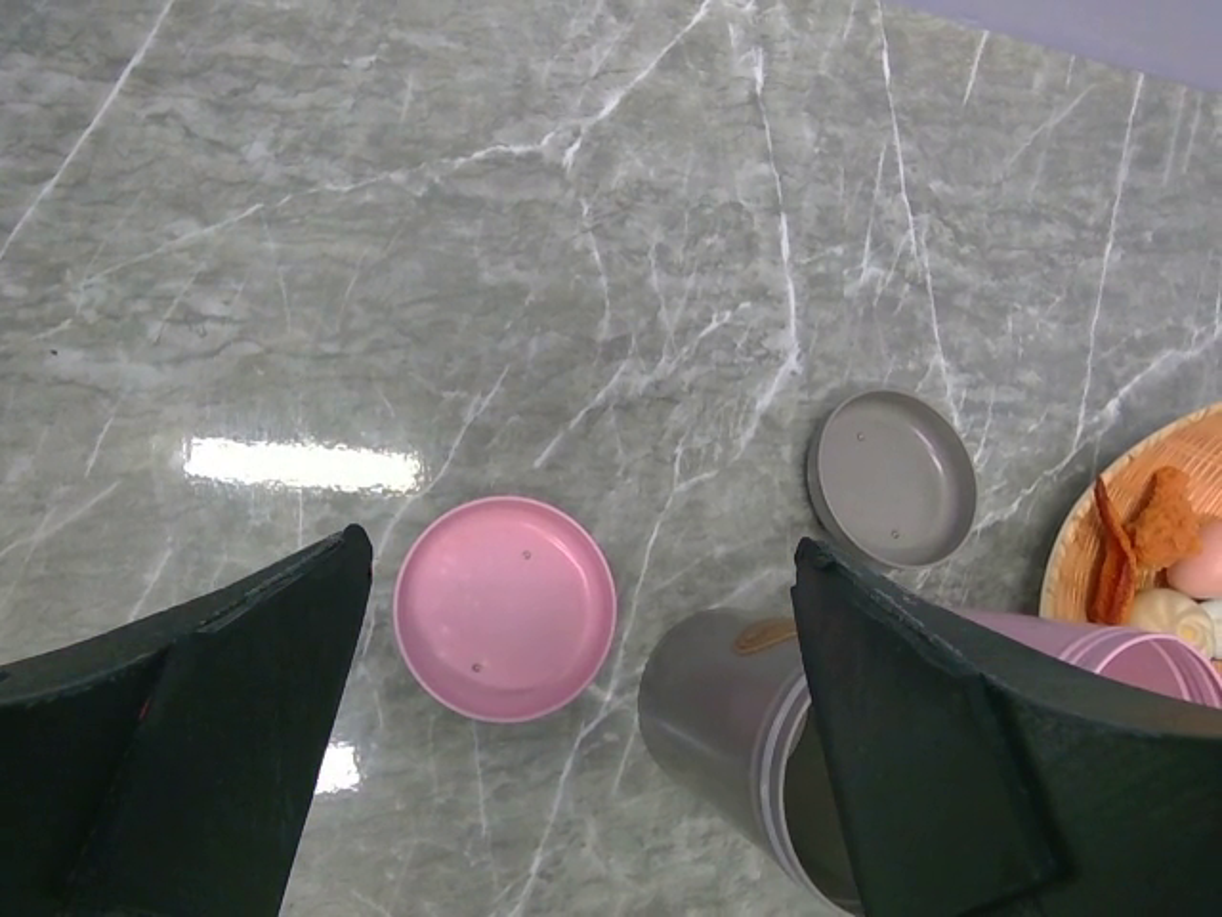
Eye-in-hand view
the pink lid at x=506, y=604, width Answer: 11.3 cm
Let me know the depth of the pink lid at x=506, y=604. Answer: 39.4 cm
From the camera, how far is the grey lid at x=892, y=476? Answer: 47.0 cm
